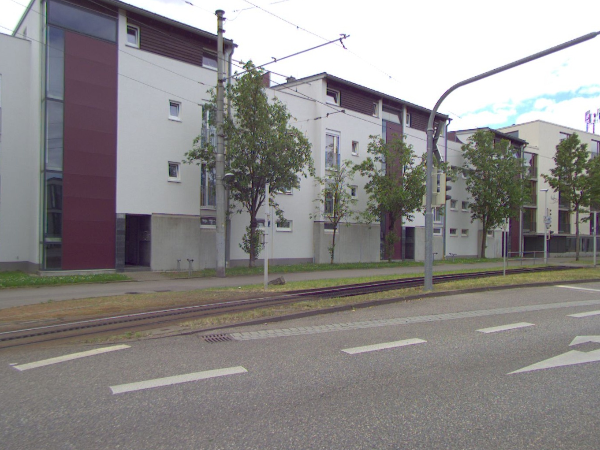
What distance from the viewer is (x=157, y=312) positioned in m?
8.45

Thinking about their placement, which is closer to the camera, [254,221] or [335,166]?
[254,221]

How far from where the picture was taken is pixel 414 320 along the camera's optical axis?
26.5ft

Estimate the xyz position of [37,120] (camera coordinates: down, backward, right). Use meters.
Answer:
(-3.98, -16.72, -10.45)

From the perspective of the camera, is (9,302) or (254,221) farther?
(254,221)

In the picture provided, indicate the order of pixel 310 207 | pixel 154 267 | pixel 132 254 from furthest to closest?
pixel 310 207
pixel 132 254
pixel 154 267

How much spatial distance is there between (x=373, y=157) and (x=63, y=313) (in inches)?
877

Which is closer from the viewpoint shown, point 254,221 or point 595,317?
point 595,317

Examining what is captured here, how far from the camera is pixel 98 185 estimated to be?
57.8ft

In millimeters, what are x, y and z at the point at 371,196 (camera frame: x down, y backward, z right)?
(-1833, -29478, 4771)

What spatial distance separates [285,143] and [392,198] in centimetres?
1045

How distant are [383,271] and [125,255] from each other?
12.6 meters

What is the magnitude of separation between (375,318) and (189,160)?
14614 mm

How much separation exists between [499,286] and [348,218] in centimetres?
1473

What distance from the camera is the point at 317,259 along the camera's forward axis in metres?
26.0

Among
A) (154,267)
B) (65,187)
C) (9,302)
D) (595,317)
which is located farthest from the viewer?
(154,267)

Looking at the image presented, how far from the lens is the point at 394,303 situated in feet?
32.0

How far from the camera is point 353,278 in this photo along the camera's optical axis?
16.2 m

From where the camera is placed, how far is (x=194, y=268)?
1970 centimetres

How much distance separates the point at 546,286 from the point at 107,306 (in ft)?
41.4

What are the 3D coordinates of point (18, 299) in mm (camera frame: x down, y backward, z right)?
(1899, -11057, -7486)

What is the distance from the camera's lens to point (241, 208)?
23.1 m

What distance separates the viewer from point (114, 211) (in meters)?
17.9
